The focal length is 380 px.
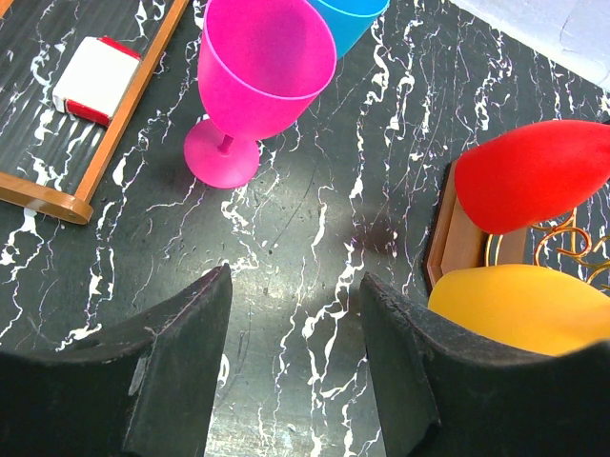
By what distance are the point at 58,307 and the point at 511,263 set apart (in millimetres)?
483

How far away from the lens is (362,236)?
16.03 inches

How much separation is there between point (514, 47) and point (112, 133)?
618 millimetres

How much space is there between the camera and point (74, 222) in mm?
299

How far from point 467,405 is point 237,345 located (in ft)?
0.981

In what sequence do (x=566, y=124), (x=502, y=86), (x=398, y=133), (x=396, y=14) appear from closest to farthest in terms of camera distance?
(x=566, y=124) < (x=398, y=133) < (x=396, y=14) < (x=502, y=86)

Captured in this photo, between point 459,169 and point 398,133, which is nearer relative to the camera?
point 459,169

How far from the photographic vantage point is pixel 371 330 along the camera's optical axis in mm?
124

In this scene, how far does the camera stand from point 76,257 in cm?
30.2

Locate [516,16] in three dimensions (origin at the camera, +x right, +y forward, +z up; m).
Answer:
(0.345, 0.583, 0.339)

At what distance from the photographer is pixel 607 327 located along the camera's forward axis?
0.641ft

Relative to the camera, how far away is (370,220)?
415mm

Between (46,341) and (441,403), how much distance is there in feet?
1.027

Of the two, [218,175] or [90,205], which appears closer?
[90,205]

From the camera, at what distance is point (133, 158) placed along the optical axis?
1.104 ft

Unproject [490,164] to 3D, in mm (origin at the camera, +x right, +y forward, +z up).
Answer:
(155, 299, 54)

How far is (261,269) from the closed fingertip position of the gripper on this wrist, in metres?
0.211

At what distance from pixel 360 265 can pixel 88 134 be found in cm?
28.8

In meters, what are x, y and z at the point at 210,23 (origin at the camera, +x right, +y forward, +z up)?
(-0.053, 0.224, 0.126)

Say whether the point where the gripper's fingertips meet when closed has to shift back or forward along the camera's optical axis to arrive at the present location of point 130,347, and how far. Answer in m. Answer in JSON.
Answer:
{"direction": "back", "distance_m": 0.079}

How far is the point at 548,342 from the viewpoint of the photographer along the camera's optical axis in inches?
8.14

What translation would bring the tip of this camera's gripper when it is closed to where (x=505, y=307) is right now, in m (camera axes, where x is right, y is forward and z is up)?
(0.130, 0.080, -0.028)

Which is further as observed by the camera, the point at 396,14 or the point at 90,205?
the point at 396,14

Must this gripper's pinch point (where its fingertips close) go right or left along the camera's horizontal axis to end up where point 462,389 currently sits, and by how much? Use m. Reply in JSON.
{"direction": "right", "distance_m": 0.027}

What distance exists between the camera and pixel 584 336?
199 millimetres

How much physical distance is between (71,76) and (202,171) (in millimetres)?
133

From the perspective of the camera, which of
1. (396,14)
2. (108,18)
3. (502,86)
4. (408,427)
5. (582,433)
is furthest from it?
(502,86)
